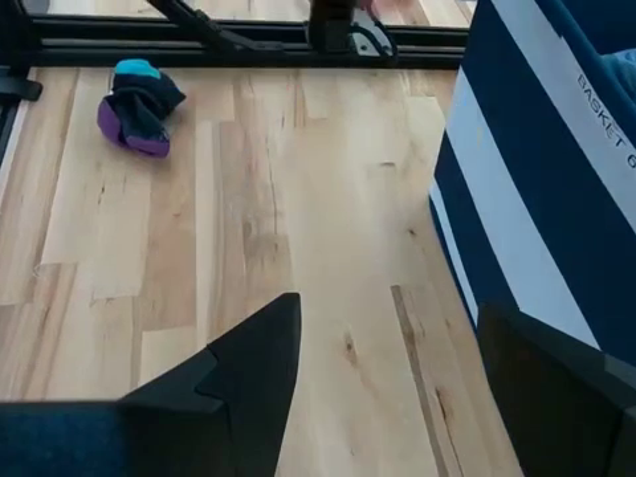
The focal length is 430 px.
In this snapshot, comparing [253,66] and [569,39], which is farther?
[253,66]

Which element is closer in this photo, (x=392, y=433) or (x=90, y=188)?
(x=392, y=433)

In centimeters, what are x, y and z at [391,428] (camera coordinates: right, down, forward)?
(6.0, 15.4, 34.2)

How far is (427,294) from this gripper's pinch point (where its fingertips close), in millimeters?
317

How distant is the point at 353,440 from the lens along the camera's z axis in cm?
33.6

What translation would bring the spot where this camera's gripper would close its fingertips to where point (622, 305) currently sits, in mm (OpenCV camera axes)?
(133, 14, 94)

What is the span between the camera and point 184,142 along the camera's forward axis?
19.23 inches

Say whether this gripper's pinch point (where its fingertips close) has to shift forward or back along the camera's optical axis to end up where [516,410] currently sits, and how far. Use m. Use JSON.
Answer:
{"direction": "back", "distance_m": 0.024}

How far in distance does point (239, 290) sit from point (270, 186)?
126 mm

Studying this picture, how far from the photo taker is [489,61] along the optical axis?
0.303 meters

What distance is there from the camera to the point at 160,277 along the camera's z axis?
1.307ft

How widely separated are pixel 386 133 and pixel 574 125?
320mm

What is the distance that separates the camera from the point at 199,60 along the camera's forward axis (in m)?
0.552

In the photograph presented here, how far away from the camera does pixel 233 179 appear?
466mm

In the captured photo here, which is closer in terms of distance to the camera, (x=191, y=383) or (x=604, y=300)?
(x=191, y=383)

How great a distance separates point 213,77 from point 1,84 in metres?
0.227

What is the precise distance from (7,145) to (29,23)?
152 millimetres

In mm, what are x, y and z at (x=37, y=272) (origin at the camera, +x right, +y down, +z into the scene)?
(-244, 30, 393)

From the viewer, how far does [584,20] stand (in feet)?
1.014

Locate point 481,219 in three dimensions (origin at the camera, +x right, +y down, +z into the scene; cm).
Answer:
(13.6, -1.6, 34.6)

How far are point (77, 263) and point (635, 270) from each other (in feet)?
1.381

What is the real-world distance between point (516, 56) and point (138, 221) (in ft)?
1.169

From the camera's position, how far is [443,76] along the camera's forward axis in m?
0.600

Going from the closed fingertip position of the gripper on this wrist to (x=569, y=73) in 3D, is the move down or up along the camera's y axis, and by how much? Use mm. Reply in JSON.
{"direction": "up", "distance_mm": 107}

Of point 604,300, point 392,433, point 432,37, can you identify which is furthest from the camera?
point 432,37

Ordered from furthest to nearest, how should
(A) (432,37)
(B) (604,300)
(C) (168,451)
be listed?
(A) (432,37) → (B) (604,300) → (C) (168,451)

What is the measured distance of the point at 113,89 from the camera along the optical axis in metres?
0.474
